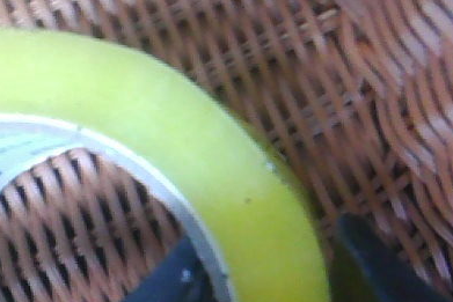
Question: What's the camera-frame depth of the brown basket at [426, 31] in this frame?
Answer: Approximately 12.3 cm.

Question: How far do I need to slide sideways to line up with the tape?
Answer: Approximately 4.4 cm left.

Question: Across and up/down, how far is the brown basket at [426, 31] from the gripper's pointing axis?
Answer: It's 3.3 cm right and 4.7 cm up.

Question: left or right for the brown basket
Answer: Right!

